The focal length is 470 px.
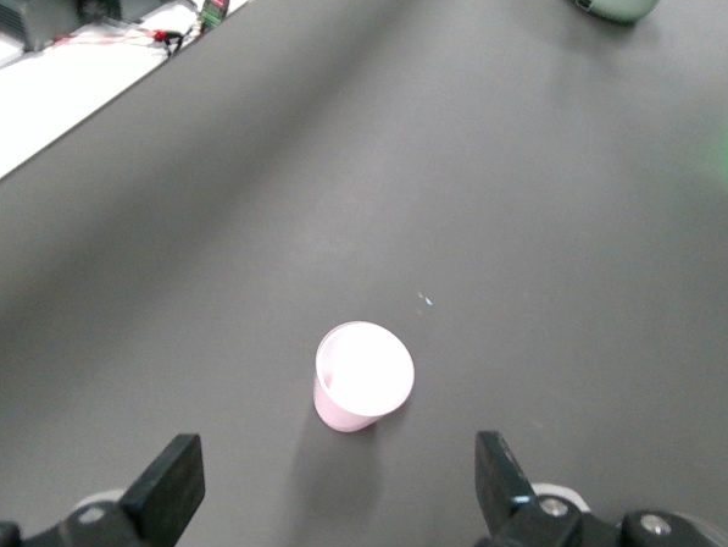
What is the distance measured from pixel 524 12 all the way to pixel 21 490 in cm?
110.5

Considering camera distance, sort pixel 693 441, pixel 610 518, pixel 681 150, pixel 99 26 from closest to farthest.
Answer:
pixel 610 518
pixel 693 441
pixel 99 26
pixel 681 150

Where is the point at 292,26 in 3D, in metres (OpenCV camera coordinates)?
(-0.112, -0.385, 0.744)

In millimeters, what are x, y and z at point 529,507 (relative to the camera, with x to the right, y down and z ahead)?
(38, 54, 106)

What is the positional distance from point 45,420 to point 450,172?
52.2 centimetres

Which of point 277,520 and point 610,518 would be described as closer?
point 277,520

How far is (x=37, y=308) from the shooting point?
41.3 centimetres

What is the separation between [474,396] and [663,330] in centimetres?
28.9

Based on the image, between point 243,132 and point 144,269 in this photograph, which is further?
point 243,132

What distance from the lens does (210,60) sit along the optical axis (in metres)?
0.652

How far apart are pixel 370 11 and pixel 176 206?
21.30 inches

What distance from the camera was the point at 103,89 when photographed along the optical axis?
0.575 metres

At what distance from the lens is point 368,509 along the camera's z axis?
1.259 feet

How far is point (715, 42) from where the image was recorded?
114.1 cm

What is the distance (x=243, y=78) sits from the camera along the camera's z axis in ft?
2.122

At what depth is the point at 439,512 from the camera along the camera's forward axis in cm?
39.5

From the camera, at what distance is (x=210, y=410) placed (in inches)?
15.70

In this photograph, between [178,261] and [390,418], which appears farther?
[178,261]

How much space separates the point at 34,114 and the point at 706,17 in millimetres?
1508

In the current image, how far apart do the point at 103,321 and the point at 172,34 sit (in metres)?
0.432

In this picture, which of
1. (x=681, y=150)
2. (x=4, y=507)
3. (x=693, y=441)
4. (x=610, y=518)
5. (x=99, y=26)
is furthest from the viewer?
(x=681, y=150)

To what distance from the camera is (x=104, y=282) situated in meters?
0.440

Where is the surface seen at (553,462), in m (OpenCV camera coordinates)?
(0.182, 0.182, 0.445)
